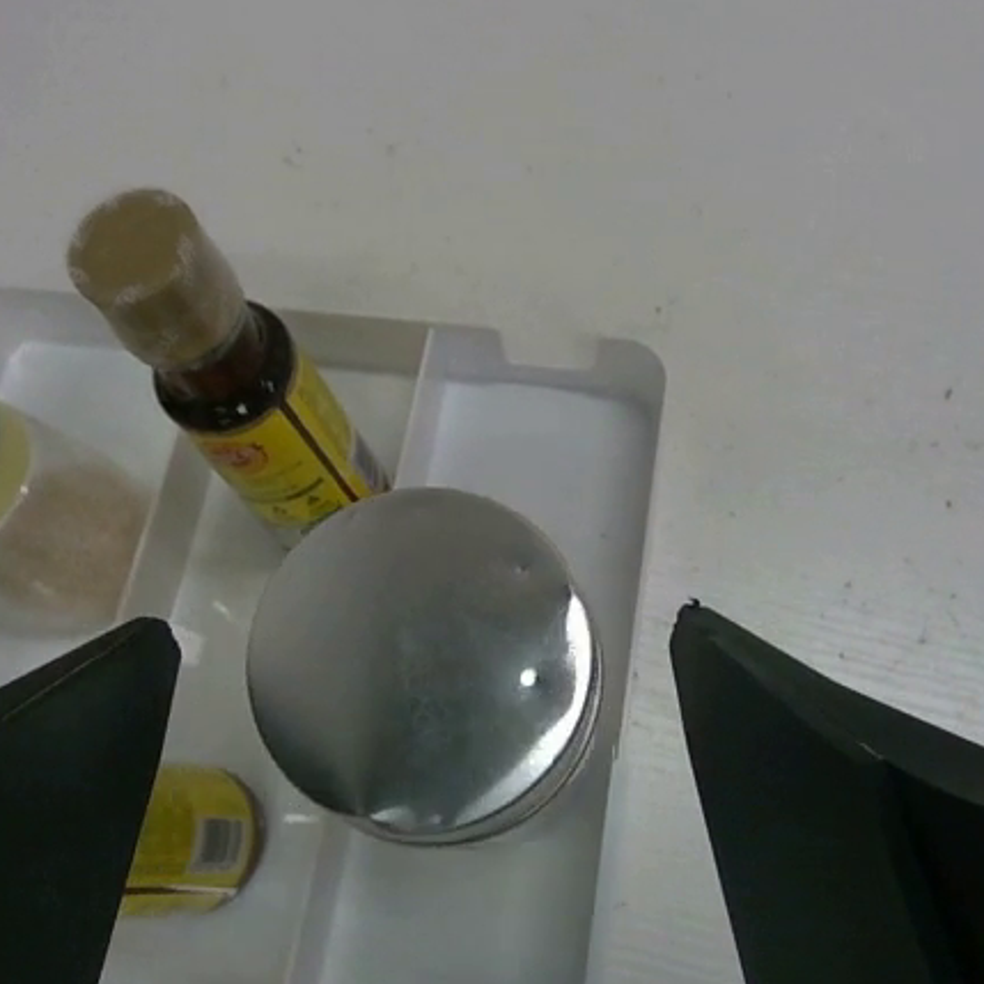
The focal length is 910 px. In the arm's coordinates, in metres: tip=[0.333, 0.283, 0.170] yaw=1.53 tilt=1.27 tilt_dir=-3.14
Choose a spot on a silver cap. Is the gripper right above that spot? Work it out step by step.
Silver cap: pixel (425, 650)
Going straight down, the gripper lands at: (421, 636)
Error right in the picture ≈ 0.001 m
Error up in the picture ≈ -0.003 m
Picture right, in the arm's axes = (cos(yaw), sin(yaw)) = (cos(1.53), sin(1.53)) = (0.041, 0.999)
Picture up, in the arm's axes = (-sin(yaw), cos(yaw)) = (-0.999, 0.041)
Move = error right · picture right + error up · picture up = 0.001 · (0.041, 0.999) + (-0.003) · (-0.999, 0.041) = (0.003, 0.001) m
Goal = tip + move = (0.333, 0.283) + (0.003, 0.001) = (0.336, 0.284) m
Length of the move = √(0.003² + 0.001²) = 0.003 m
Lined up (within 0.02 m)? 0.003 < 0.02, so yes
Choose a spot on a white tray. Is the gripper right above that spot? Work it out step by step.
White tray: pixel (363, 948)
Going straight down, the gripper lands at: (421, 636)
Error right in the picture ≈ -0.048 m
Error up in the picture ≈ -0.054 m
Picture right, in the arm's axes = (cos(yaw), sin(yaw)) = (cos(1.53), sin(1.53)) = (0.041, 0.999)
Picture up, in the arm's axes = (-sin(yaw), cos(yaw)) = (-0.999, 0.041)
Move = error right · picture right + error up · picture up = -0.048 · (0.041, 0.999) + (-0.054) · (-0.999, 0.041) = (0.052, -0.050) m
Goal = tip + move = (0.333, 0.283) + (0.052, -0.050) = (0.385, 0.233) m
Length of the move = √(0.052² + (-0.050)²) = 0.072 m
Lined up (within 0.02 m)? 0.072 ≥ 0.02, so no
